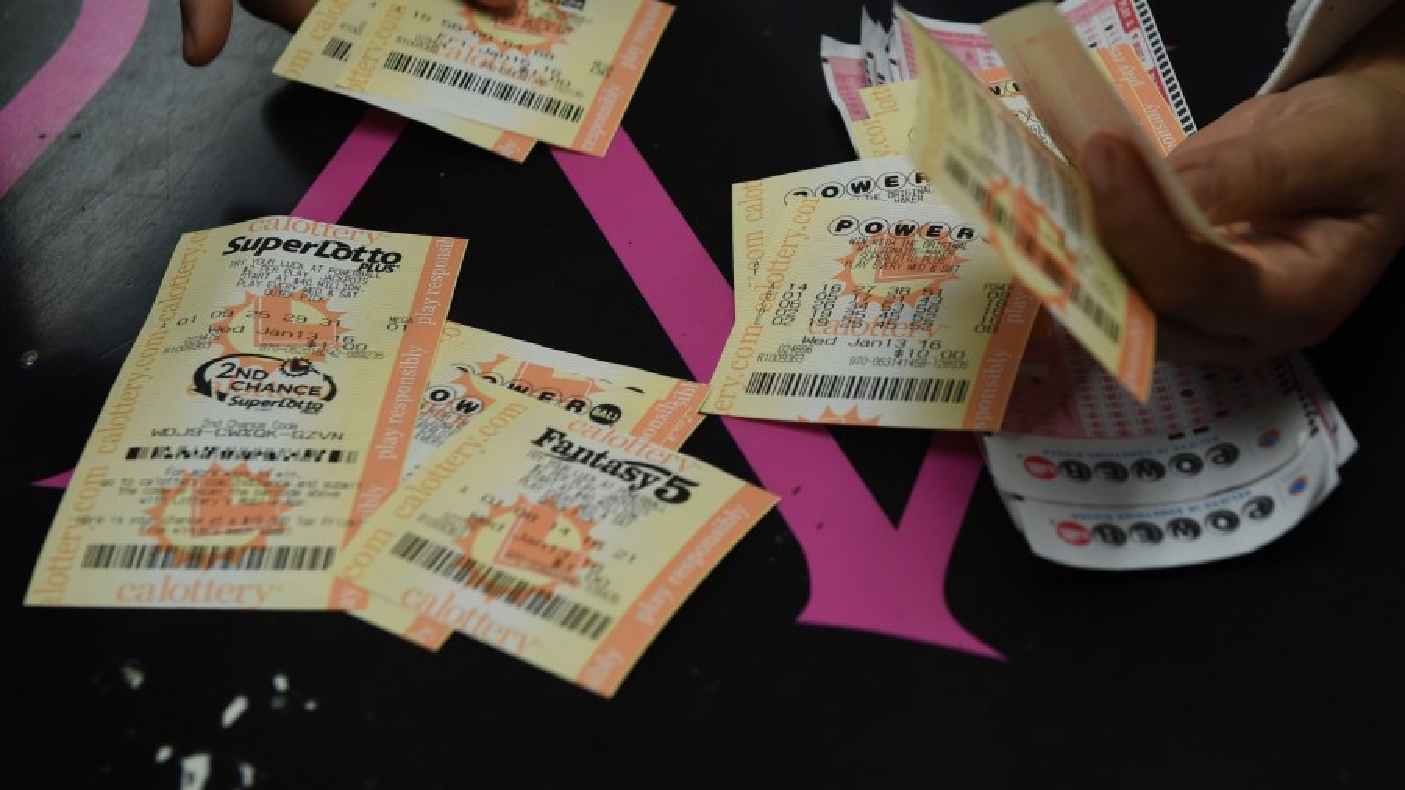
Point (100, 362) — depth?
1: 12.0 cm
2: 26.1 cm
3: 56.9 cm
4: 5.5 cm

3

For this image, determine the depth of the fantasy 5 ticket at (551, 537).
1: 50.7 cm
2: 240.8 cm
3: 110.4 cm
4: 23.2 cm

1

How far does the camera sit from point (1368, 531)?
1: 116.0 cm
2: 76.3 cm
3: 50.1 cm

3

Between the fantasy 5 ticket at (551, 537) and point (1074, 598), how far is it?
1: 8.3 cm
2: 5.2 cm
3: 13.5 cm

3

